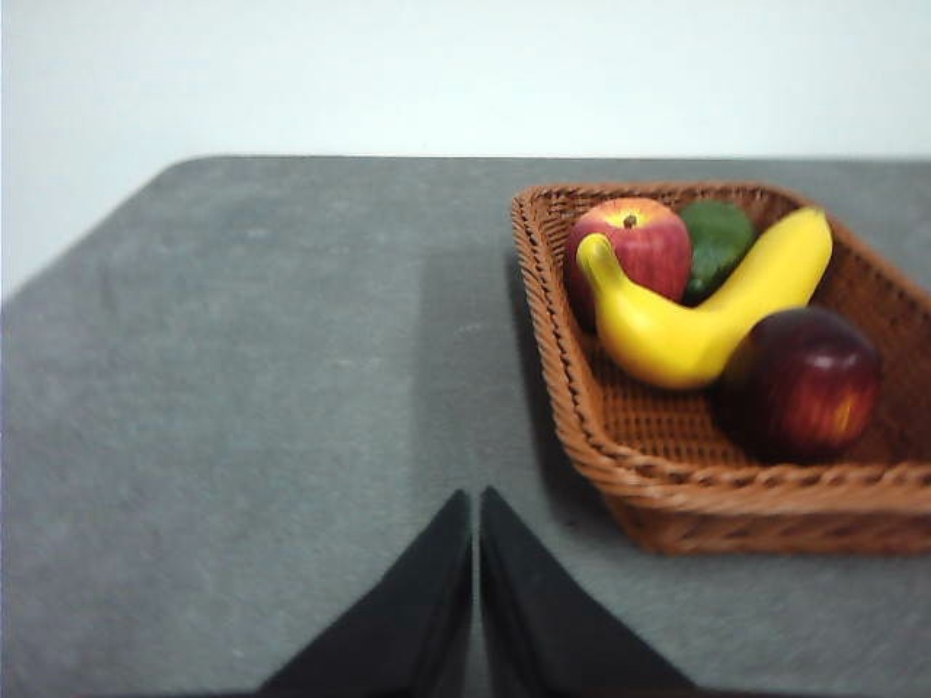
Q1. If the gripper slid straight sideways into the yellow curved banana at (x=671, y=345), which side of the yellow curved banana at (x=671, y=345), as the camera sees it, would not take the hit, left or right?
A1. right

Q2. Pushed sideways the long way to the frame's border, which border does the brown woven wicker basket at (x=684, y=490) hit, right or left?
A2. left

